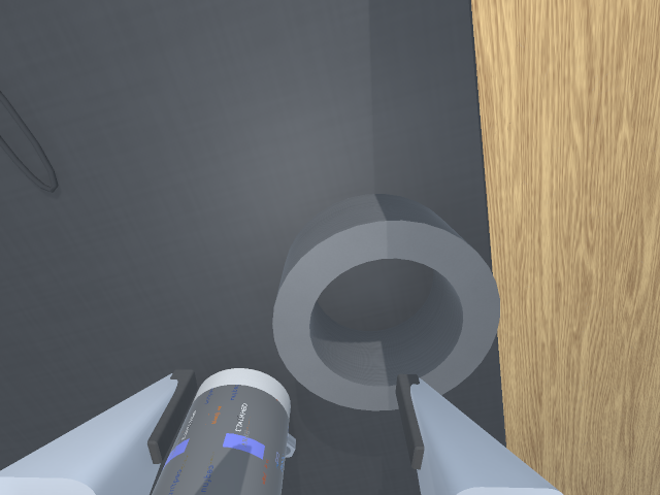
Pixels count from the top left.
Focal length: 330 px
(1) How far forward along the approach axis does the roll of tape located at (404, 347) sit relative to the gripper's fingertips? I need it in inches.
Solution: 3.0 in
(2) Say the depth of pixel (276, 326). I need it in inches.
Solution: 6.4 in
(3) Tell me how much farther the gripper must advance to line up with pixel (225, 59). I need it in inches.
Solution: 3.8 in
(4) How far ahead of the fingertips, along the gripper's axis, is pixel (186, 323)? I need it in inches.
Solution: 3.7 in
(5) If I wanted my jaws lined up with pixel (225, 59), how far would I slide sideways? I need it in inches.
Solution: 1.6 in left
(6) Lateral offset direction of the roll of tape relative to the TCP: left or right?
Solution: Right
